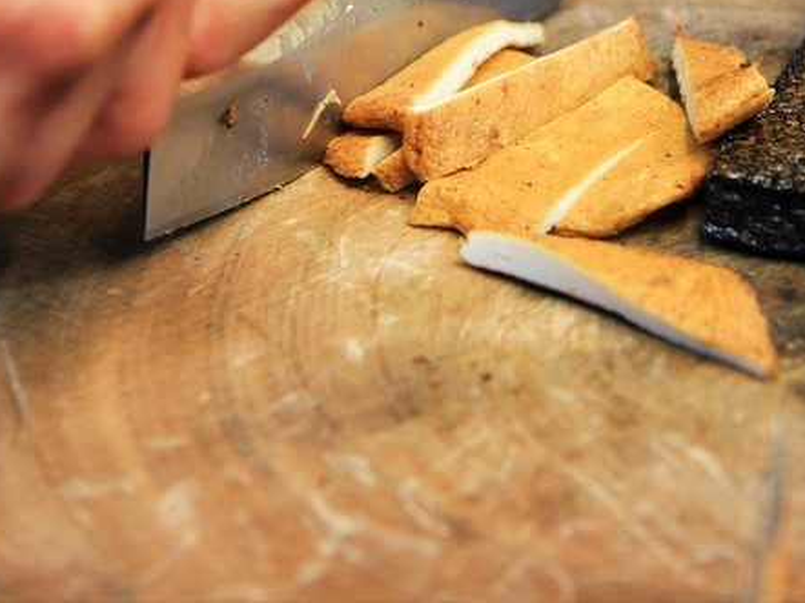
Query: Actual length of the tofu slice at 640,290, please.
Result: 7.9 cm
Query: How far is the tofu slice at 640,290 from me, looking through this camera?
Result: 54.0 cm
